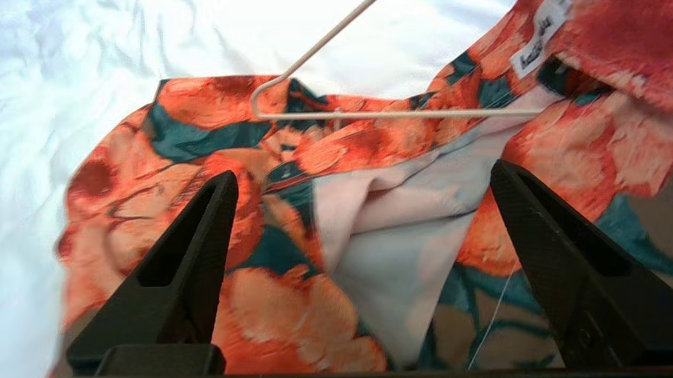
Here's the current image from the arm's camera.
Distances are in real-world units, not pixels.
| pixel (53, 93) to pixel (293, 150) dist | 307mm |
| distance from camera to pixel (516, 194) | 105mm |
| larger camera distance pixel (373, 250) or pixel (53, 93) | pixel (53, 93) |
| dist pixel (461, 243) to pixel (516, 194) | 101mm |
